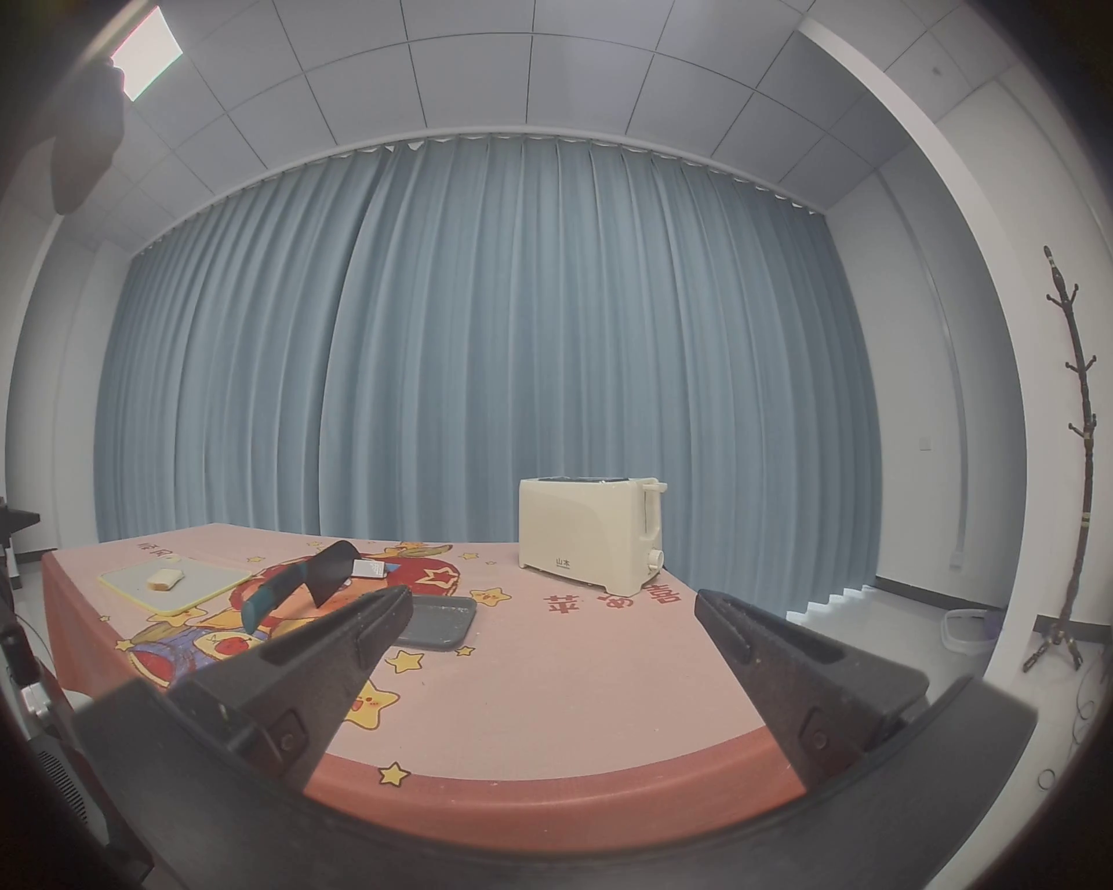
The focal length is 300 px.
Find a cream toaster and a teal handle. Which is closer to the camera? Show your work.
Cream toaster: pixel (592, 549), depth: about 41.7 cm
Teal handle: pixel (297, 578), depth: about 26.9 cm
Compare the depths: 26.9 < 41.7
Closer: teal handle
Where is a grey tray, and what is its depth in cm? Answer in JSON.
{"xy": [439, 622], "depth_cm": 30.3}
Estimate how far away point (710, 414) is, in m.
1.32
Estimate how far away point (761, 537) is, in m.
1.30
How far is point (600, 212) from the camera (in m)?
1.33
